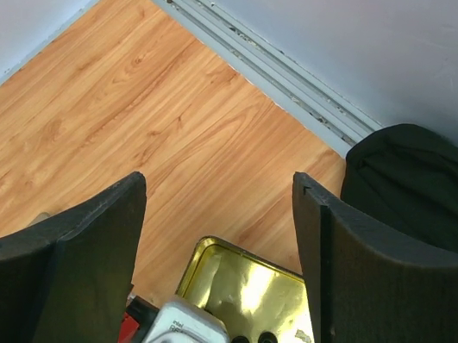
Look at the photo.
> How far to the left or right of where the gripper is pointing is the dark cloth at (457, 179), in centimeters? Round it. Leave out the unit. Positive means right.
+19
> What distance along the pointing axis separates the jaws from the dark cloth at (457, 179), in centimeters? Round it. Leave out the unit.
9
